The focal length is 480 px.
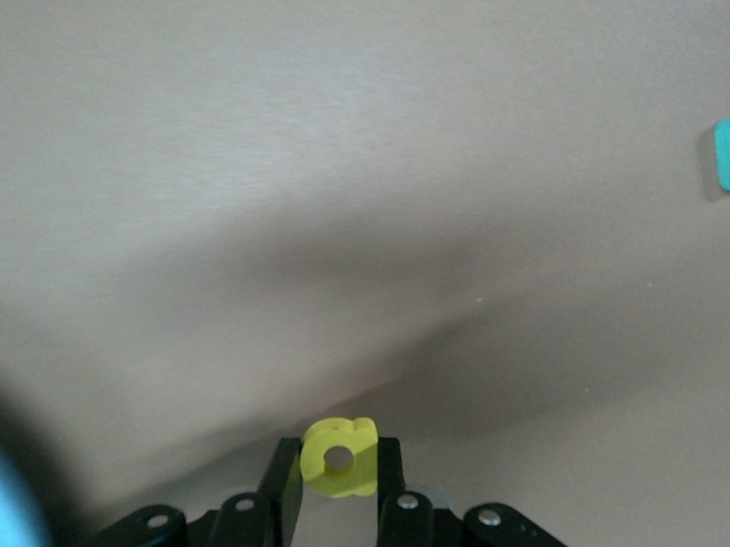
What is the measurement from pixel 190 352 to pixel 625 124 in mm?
173

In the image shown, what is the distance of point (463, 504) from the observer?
18.4cm

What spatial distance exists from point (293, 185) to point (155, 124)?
0.048 m

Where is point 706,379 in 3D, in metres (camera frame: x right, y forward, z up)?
(0.134, 0.184, -0.042)

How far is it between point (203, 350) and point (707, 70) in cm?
20.2

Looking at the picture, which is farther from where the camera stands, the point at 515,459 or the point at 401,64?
the point at 515,459

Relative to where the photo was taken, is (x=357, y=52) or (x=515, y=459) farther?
(x=515, y=459)

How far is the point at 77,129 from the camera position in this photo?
153 millimetres

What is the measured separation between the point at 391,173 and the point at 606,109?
7.9 centimetres

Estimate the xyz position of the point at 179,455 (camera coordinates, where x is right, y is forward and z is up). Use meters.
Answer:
(-0.068, 0.172, -0.067)

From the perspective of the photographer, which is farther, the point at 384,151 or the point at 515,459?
the point at 515,459

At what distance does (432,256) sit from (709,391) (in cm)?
12.5

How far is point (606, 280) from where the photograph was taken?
17.5 centimetres

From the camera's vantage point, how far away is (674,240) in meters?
0.174

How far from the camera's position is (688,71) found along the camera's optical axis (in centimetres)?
16.6

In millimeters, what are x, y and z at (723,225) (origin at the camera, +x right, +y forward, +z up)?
(133, 175, 18)

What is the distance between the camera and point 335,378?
172mm

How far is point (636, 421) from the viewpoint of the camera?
18.4cm

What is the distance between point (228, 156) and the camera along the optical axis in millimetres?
158

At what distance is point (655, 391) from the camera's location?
0.600 ft

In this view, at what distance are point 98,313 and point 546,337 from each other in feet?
0.525
